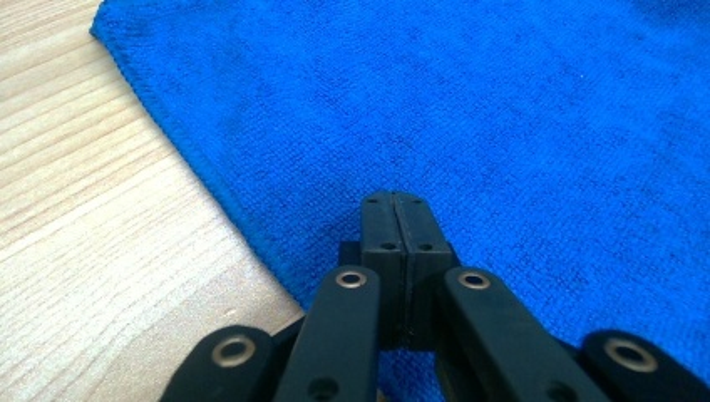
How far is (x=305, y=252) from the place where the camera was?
0.102 m

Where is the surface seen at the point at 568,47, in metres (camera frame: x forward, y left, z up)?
(0.179, -0.106, 0.076)

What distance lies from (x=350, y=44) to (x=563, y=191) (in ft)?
0.344

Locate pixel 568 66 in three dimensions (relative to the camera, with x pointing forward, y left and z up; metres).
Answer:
(0.174, -0.103, 0.065)

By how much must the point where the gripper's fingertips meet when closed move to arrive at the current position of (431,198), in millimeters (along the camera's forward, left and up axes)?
(10, -16, 8)

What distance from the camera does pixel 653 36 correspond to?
19.0cm

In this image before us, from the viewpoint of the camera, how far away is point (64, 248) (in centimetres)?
11.0

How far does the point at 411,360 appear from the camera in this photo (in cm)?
9.2

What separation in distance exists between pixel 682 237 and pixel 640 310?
0.138 ft

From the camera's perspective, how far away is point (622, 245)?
0.404 ft

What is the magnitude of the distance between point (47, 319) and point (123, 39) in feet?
0.338

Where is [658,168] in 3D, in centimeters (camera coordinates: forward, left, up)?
(14.9, -12.5, 1.4)

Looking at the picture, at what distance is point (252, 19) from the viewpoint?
149 mm

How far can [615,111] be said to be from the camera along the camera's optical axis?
166 mm

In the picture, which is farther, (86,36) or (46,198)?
(86,36)

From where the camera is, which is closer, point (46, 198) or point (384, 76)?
point (46, 198)

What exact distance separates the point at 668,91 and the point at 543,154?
92mm

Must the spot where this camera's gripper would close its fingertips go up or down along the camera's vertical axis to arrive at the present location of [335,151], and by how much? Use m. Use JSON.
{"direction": "up", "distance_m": 0.025}

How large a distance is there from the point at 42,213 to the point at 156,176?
0.035m

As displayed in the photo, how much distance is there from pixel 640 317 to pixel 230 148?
0.440 feet

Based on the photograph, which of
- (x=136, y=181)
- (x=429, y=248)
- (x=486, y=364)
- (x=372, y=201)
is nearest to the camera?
(x=486, y=364)

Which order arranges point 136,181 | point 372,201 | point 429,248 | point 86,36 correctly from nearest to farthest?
point 429,248, point 372,201, point 136,181, point 86,36

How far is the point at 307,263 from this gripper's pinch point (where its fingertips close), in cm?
2.7

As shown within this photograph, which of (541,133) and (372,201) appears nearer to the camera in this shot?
(372,201)

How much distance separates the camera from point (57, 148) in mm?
125

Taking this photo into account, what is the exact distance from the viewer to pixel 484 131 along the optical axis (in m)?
0.146

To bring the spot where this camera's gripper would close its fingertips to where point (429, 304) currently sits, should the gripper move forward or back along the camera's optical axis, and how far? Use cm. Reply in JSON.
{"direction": "back", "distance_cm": 3.5}
